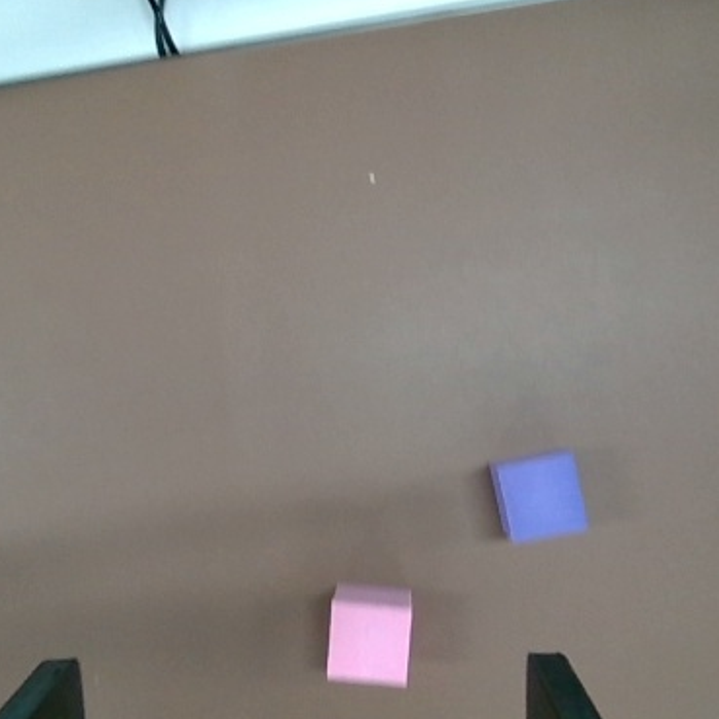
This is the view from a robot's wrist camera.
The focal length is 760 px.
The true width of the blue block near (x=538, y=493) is 63 millimeters.
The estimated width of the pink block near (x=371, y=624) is 61 millimeters.
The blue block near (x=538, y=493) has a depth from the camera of 579 millimeters.
